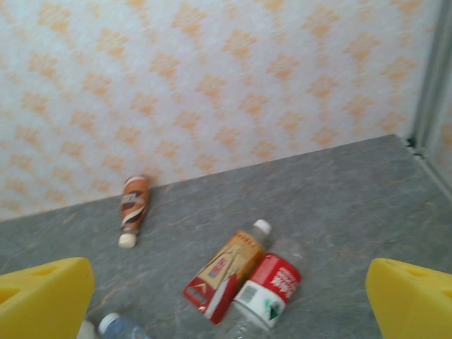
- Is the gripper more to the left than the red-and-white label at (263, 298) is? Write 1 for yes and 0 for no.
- 1
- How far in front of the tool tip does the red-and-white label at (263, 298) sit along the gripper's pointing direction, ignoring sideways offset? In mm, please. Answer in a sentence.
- Only counting the approach direction, the red-and-white label at (263, 298) is forward of the fingertip plane by 199 mm.
